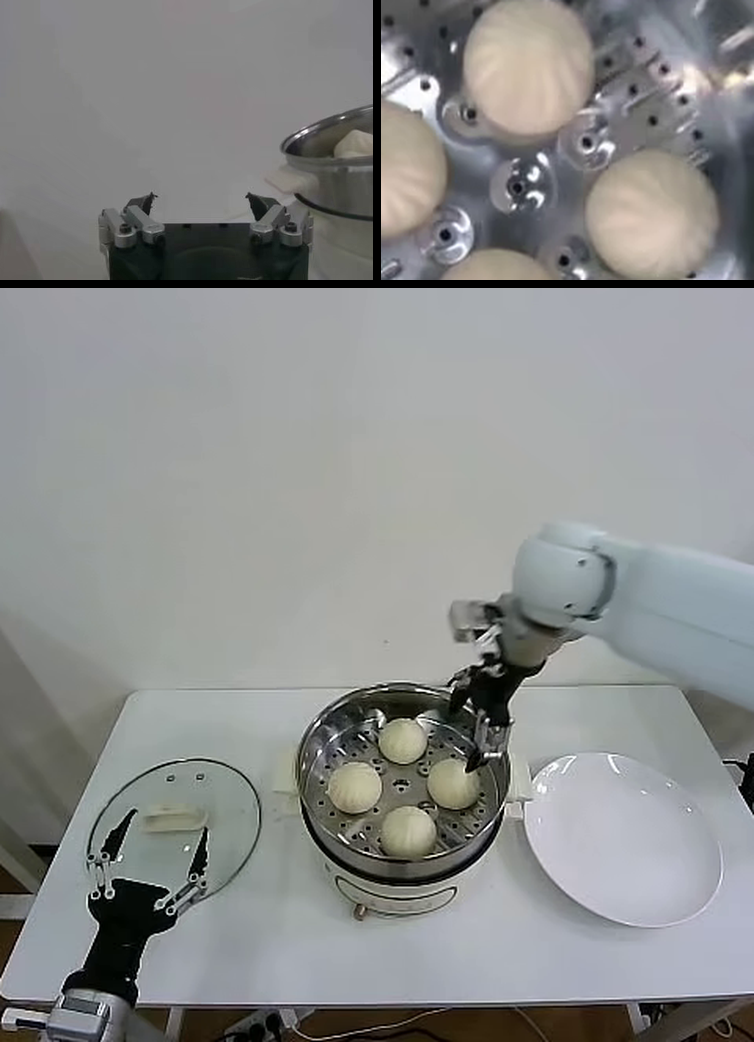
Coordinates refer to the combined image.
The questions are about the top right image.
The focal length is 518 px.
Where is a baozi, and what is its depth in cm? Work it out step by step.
Location: (529, 64)
Opposite edges: (463, 61), (594, 68)
Span in the image = √((594 - 463)² + (68 - 61)²) = 131 px
Real span ≈ 7.1 cm
Depth = focal length × real span / span in the image = 518 × 7.1 / 131 = 28.1 cm
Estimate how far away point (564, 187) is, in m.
0.308
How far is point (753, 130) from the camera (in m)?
0.280
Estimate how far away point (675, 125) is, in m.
0.312
